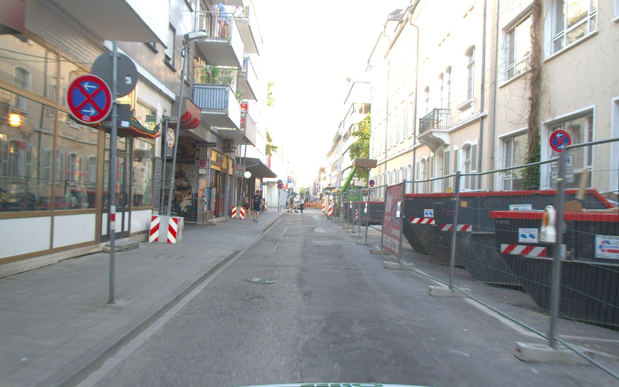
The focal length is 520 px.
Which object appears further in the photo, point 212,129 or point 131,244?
point 212,129

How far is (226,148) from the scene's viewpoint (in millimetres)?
29627

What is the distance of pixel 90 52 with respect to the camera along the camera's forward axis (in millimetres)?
10858

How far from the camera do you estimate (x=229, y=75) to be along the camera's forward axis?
68.2 ft

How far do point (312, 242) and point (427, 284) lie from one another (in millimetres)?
10365

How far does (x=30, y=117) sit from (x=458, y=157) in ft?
61.1

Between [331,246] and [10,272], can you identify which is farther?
[331,246]

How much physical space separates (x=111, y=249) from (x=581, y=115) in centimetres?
1247

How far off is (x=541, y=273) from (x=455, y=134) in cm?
1965

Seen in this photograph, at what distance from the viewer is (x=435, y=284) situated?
9.98 metres

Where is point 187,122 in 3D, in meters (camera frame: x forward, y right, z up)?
(18.12, -4.44, 2.27)

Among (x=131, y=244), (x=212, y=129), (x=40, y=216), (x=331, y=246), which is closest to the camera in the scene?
(x=40, y=216)

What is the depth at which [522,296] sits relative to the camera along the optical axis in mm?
9387

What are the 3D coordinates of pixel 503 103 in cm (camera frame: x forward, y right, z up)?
(1929, 701, 306)

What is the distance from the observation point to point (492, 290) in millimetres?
9749

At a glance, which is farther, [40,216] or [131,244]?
[131,244]

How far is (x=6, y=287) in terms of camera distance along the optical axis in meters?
7.50

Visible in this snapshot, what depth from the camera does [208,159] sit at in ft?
80.5

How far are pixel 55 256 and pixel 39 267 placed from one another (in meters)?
0.63

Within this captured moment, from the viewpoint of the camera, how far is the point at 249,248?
17.3 m

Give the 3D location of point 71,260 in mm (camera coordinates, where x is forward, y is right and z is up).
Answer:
(10251, -4789, -1321)

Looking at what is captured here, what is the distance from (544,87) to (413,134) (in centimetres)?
1824

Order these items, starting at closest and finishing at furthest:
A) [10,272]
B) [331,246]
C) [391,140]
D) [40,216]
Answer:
[10,272]
[40,216]
[331,246]
[391,140]
